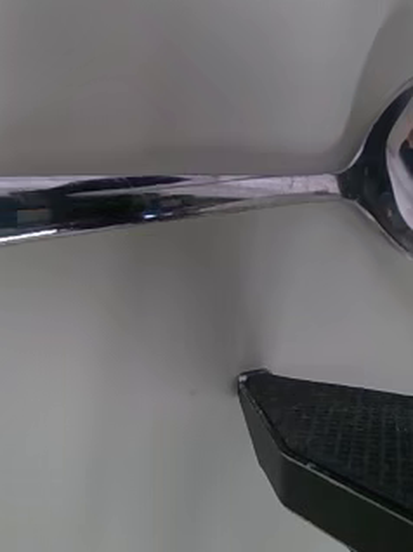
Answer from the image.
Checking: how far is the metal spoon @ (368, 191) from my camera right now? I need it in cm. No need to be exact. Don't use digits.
eleven centimetres
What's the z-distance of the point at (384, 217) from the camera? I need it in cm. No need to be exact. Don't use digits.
eleven centimetres
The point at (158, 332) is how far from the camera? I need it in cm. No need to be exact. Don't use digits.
ten centimetres
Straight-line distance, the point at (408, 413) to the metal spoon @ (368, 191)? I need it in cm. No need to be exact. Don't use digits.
four centimetres
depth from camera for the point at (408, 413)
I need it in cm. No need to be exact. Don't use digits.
eight centimetres
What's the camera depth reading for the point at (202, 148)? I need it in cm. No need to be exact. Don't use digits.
ten centimetres
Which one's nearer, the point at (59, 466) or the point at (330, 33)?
the point at (59, 466)
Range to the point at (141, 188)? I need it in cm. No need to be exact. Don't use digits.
ten centimetres
